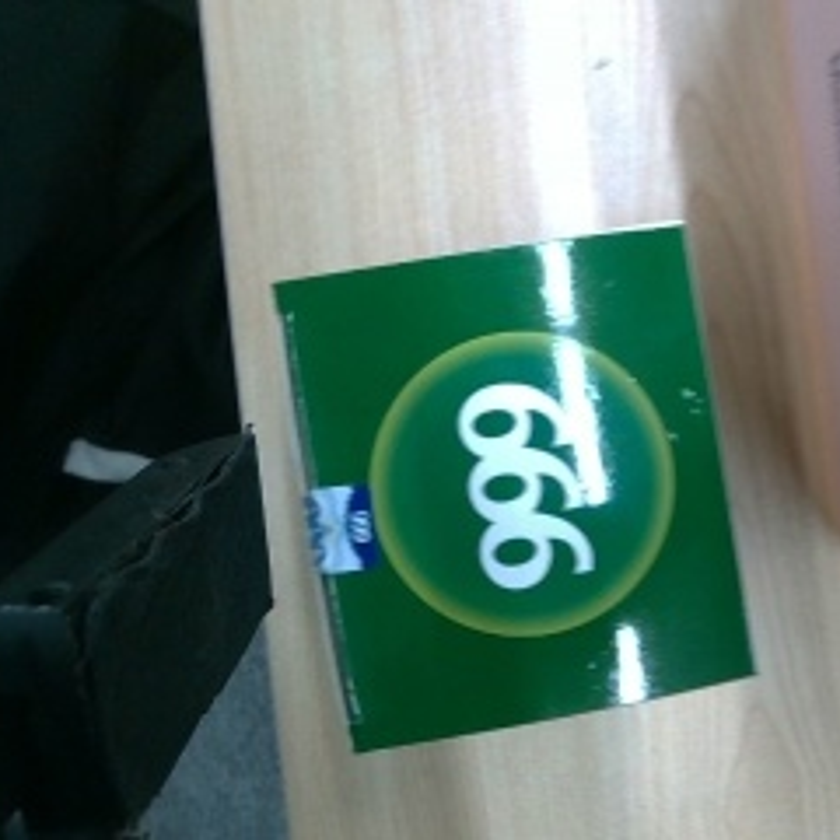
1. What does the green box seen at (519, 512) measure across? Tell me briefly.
Looks like 7.4 centimetres.
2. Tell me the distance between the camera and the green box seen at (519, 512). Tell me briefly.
About 13.6 centimetres from the camera.
